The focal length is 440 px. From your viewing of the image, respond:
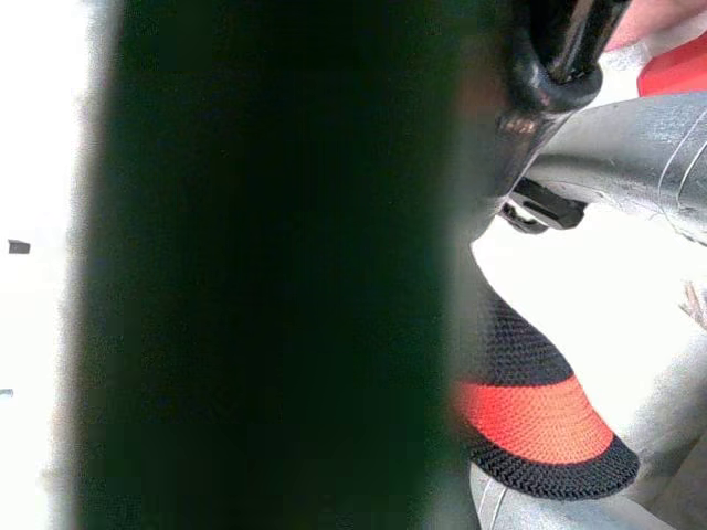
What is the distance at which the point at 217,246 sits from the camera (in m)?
0.095

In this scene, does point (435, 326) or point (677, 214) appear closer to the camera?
point (435, 326)

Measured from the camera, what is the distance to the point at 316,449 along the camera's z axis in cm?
9.7

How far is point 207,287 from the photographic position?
0.096m

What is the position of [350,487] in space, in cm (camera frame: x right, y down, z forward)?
(0.0, 4.0, 7.9)

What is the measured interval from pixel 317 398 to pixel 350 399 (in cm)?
2.1

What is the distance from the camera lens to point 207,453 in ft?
0.345

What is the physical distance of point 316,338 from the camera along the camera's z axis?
9.3 centimetres

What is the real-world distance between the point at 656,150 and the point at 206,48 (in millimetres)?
294

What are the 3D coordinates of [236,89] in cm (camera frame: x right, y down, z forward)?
(-2.5, -3.9, 9.4)

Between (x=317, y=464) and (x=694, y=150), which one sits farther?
(x=694, y=150)

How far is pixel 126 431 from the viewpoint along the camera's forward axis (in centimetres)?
10.4

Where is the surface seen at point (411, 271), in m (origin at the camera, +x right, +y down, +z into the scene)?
(0.011, 0.000, 0.083)

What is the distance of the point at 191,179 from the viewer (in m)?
0.096

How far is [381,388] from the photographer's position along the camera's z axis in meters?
0.078

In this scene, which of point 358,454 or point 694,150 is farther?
point 694,150

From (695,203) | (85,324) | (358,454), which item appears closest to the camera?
(358,454)

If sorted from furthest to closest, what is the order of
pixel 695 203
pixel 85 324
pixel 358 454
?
pixel 695 203
pixel 85 324
pixel 358 454

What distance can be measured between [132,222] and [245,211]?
0.025 m

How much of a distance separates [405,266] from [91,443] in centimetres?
8.8

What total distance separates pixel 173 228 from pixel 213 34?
42 millimetres

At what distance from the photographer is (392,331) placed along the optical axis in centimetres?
7.8

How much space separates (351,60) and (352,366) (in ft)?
0.220
